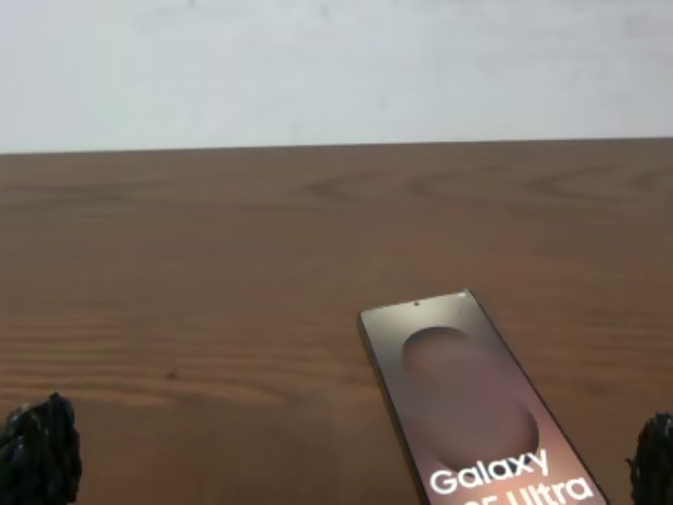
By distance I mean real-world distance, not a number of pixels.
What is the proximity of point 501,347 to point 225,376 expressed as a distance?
154mm

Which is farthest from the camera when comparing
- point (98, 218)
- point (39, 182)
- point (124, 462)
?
point (39, 182)

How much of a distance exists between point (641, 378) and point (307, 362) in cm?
18.3

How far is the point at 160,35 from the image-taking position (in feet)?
1.70

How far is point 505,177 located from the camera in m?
0.52

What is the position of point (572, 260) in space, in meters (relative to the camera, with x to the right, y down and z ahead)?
(0.165, 0.006, 0.407)

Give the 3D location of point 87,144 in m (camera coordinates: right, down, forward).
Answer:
(-0.241, -0.105, 0.578)

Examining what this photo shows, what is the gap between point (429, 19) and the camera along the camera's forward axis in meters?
0.51

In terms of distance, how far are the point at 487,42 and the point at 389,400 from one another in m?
0.36

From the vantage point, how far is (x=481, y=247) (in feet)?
1.39

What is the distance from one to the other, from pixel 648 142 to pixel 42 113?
1.920 feet

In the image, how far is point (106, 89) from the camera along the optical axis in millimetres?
546

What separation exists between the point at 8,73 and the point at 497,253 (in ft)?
1.51

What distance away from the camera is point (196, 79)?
1.773ft

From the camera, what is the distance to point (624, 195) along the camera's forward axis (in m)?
0.48

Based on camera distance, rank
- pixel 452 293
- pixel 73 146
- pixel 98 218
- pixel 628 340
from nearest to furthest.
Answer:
pixel 628 340 < pixel 452 293 < pixel 98 218 < pixel 73 146

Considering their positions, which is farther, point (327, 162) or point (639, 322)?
point (327, 162)

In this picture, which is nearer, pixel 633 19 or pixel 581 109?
pixel 633 19

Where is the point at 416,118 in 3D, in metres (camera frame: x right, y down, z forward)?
(0.077, -0.129, 0.564)

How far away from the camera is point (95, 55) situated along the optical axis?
528 mm

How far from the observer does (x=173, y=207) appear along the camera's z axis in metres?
0.49

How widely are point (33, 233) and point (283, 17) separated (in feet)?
0.90

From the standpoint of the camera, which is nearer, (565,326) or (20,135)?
(565,326)
